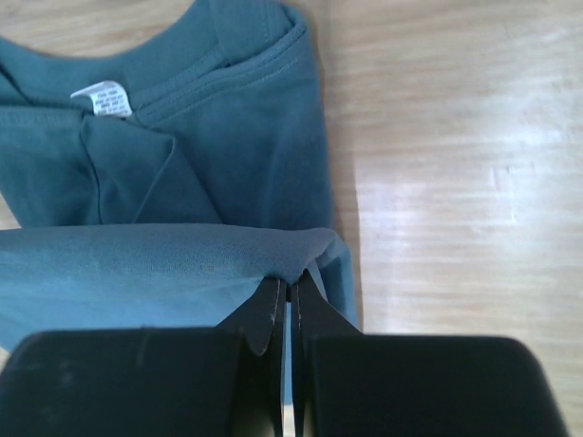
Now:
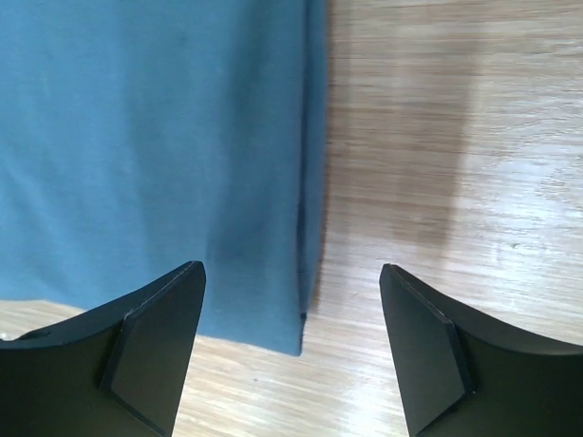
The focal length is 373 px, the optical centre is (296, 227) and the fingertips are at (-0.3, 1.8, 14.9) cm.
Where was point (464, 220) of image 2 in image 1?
[463, 154]
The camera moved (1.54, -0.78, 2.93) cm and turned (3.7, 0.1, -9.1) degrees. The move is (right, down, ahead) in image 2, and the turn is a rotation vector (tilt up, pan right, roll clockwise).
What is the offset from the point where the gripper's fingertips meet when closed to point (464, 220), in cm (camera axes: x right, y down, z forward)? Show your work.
Same point in image 1: (463, 154)
Lens distortion: small
With the camera's turn undone = (463, 154) rotated by (-3.7, -0.1, 9.1) degrees = (468, 206)
Disparity in y = 206 - 220 = -14 px
Pixels from centre = 206 - 227 = -21 px
Depth = (focal length · move down - pixels from centre · move ahead) / disparity = (373 · (-0.78) - (-21) · 2.93) / (-14) = (-290.94 - (-61.53)) / (-14) = -229.41 / (-14) = 16.4 cm
Right of the camera = (x - centre x) · depth / focal length = (464 - 296) · 16.4 / 373 = 7.4 cm
Down from the camera = (y - centre y) · depth / focal length = (220 - 227) · 16.4 / 373 = -0.3 cm
Offset = (right, down, depth) - fingertips = (7.4, -0.3, 16.4) - (-0.3, 1.8, 14.9) = (7.7, -2.1, 1.5) cm
If I closed now, would that point be between the fingertips? no
